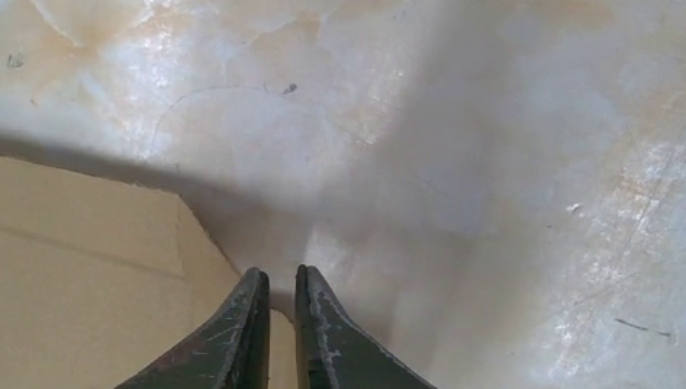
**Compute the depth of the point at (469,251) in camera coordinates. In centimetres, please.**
I'd estimate 16.2 centimetres.

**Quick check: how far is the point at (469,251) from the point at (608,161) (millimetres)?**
Roughly 39 millimetres in a straight line.

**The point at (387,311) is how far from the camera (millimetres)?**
173 millimetres from the camera.

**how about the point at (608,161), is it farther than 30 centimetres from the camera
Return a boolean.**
false

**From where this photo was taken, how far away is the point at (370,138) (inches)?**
That's 6.3 inches.

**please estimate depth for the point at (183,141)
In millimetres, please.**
The depth is 173 millimetres.

